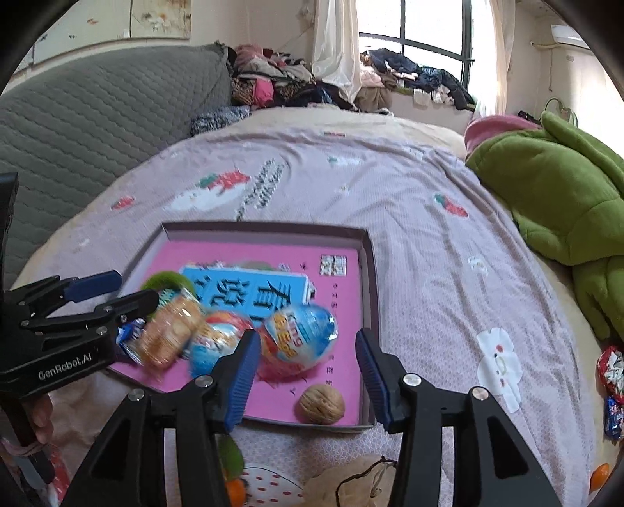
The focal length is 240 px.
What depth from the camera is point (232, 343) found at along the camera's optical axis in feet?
0.555

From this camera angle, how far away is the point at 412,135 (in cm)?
84.0

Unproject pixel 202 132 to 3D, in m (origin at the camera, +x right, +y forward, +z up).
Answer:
(-0.520, 0.931, 0.682)

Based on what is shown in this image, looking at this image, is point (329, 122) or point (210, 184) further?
point (329, 122)

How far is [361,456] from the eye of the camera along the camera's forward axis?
0.130m

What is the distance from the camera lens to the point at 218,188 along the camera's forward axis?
1.401 ft

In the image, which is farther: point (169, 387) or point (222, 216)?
point (222, 216)

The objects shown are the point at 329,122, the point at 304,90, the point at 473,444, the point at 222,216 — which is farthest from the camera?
the point at 304,90

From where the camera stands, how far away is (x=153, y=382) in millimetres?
179

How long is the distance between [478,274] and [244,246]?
1.058ft

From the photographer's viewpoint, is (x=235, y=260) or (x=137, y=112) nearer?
(x=235, y=260)

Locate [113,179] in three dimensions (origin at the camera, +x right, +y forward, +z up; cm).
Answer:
(-70.0, 58.9, 33.5)

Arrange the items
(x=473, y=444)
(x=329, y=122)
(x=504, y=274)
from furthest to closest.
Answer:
(x=329, y=122)
(x=504, y=274)
(x=473, y=444)

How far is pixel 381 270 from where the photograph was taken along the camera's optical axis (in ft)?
0.923

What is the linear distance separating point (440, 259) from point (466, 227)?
4.71 inches

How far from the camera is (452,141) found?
2.782 feet

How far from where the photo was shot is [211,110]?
1080 millimetres

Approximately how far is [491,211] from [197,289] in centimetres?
50.7

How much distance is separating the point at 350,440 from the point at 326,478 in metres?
0.051

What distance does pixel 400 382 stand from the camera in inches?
2.93

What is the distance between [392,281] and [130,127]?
40.83 inches

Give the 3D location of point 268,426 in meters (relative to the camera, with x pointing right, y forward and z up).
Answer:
(-0.034, 0.163, -0.123)

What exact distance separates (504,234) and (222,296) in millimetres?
451
